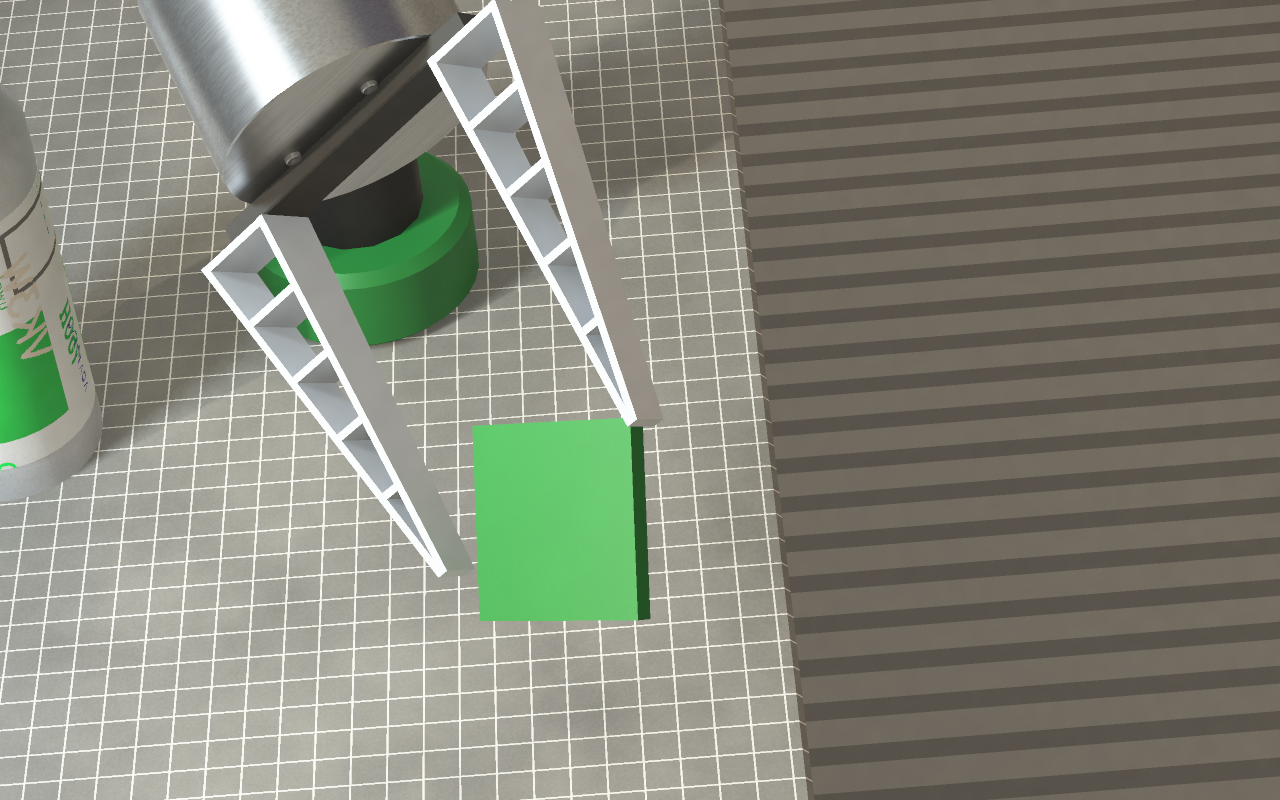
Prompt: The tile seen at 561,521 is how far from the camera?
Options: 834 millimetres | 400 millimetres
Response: 834 millimetres

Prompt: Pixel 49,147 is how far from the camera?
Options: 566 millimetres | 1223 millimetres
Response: 1223 millimetres

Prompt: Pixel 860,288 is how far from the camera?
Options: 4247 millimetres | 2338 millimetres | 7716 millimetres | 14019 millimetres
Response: 2338 millimetres

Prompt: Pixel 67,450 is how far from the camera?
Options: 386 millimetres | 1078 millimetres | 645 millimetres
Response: 1078 millimetres

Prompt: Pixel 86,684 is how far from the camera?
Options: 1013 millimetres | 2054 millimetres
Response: 1013 millimetres

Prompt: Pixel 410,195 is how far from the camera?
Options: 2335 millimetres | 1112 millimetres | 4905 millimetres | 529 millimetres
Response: 1112 millimetres

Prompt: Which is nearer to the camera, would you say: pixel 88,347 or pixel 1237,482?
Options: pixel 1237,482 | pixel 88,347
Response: pixel 88,347

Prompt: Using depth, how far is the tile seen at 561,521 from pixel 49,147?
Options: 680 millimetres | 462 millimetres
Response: 462 millimetres

